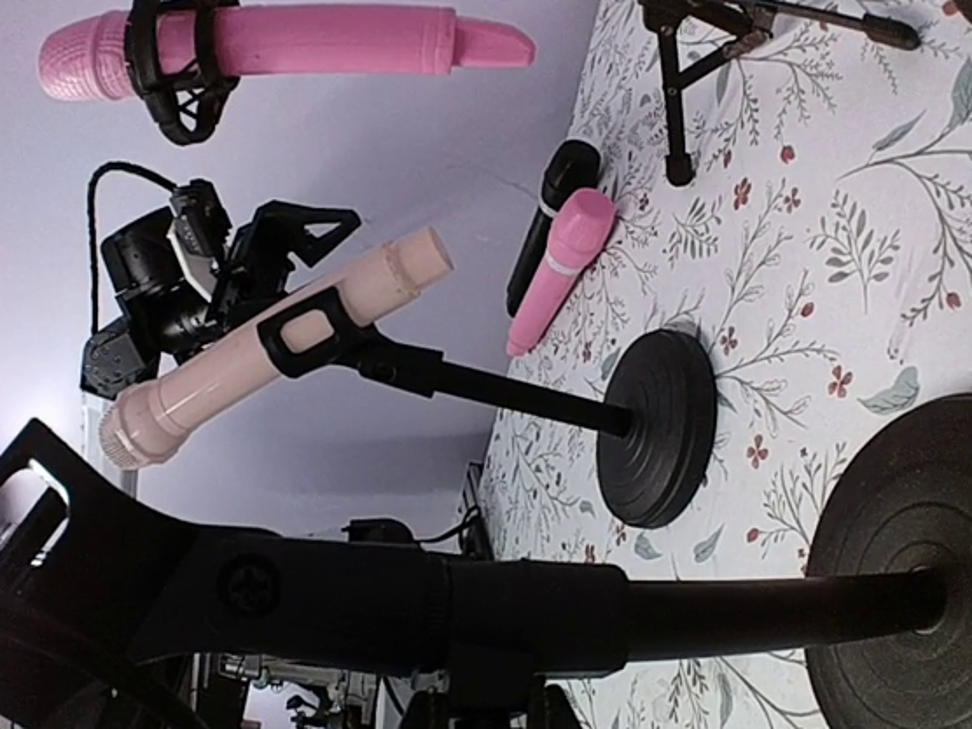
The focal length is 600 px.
### If you packed items into a bag while scanning the picture left to right, would the tripod at (x=742, y=16) go in after the pink microphone at (x=586, y=219)?
yes

### Which side edge of the image, left or right, would the tripod at (x=742, y=16) reach if pushed sideways along the longest route out?
left

### Is the pixel column number of the short stand at (x=656, y=418) higher than that of the image's centre column?
yes

### In a NumPy image array indexed as img[row, col] with row 0 at the top, is the row index of the tripod at (x=742, y=16) smaller than that of the pink microphone at (x=586, y=219)?
yes

### Moving at the same steady speed straight from the camera, which could the gripper reach first, the tripod at (x=742, y=16) or the pink microphone at (x=586, y=219)?
the tripod

### To slide the short stand at (x=656, y=418) away from the centre of the photo, which side of it should you push on, right or left?
left

